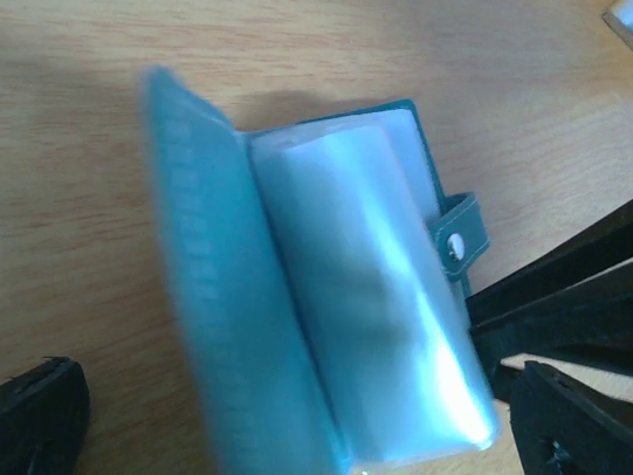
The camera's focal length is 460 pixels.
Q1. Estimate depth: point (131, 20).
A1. 11.5cm

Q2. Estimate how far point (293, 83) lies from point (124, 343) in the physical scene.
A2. 9.3cm

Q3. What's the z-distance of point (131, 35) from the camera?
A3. 11.4cm

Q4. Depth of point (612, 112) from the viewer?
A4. 32.8cm

